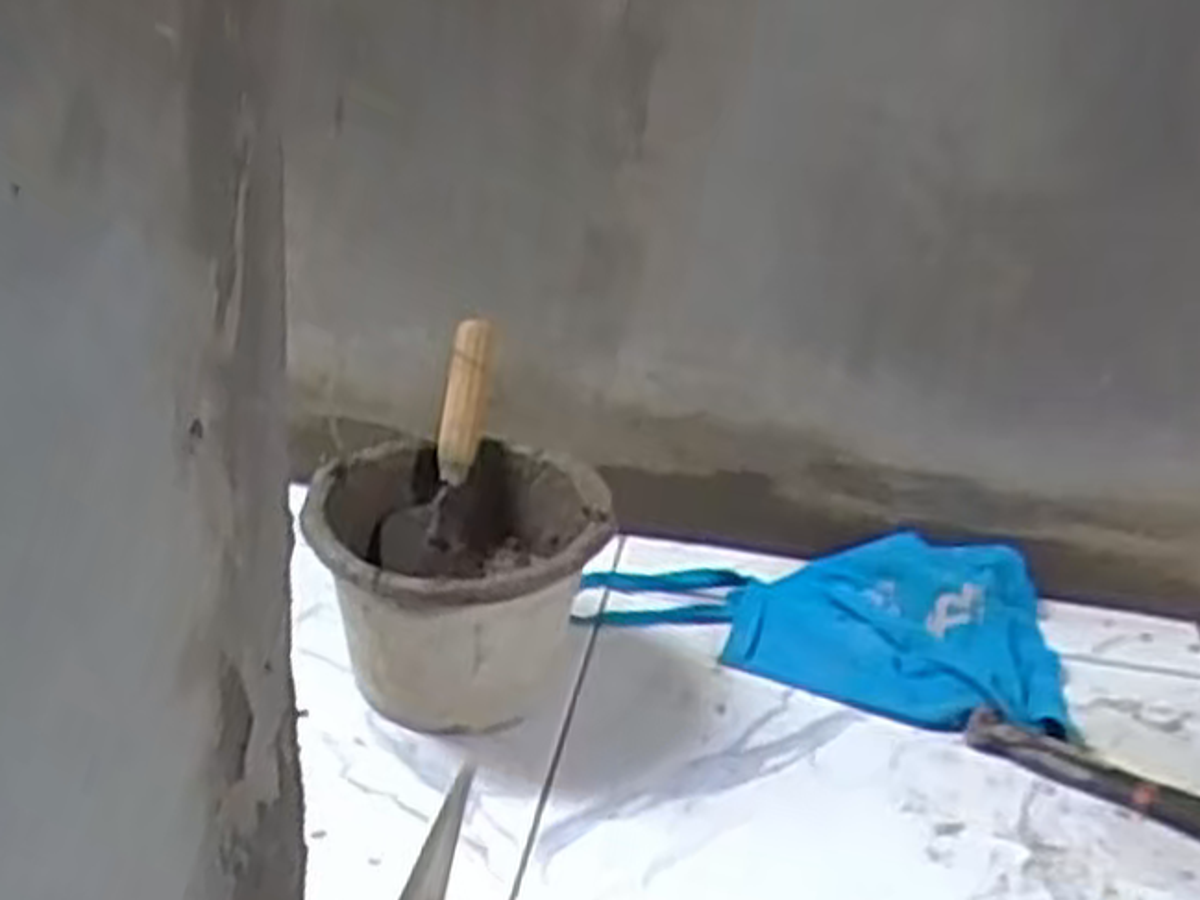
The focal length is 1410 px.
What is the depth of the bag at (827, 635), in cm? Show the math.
Edge pixels: (580, 585), (1055, 650)
Physical span: about 39.9 cm
Span in the image = sqrt((1055 - 580)^2 + (650 - 585)^2) = 479 px
Distance from the camera = focal length * physical span / span in the image = 1410 * 39.9 / 479 = 117.5 cm
